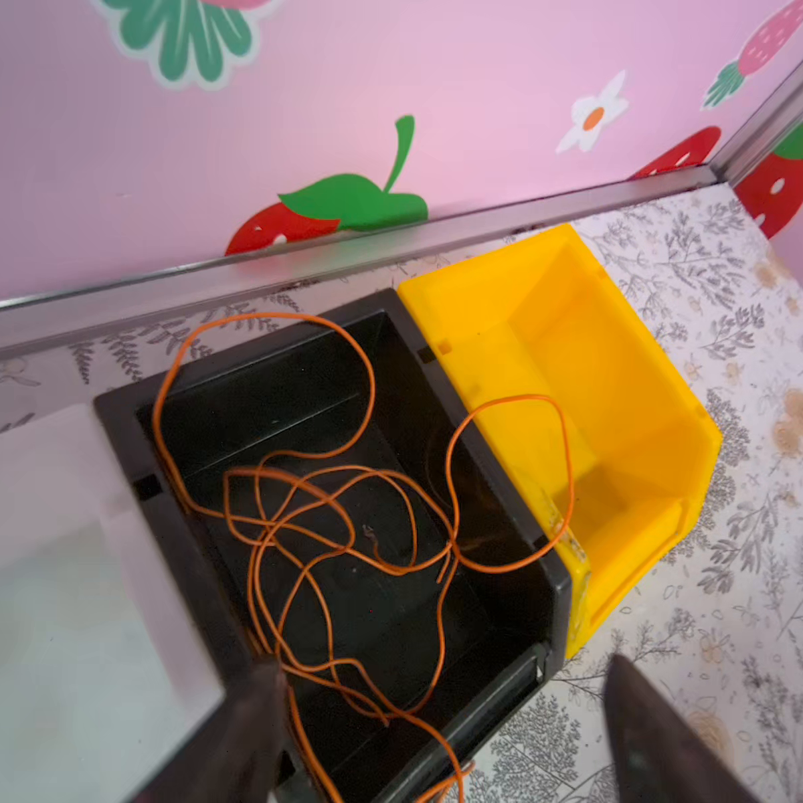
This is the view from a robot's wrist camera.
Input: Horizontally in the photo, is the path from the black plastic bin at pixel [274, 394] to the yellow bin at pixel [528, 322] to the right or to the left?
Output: right
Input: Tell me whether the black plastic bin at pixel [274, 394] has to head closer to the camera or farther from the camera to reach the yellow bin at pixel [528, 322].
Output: farther
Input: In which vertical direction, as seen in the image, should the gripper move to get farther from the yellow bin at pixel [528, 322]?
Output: down
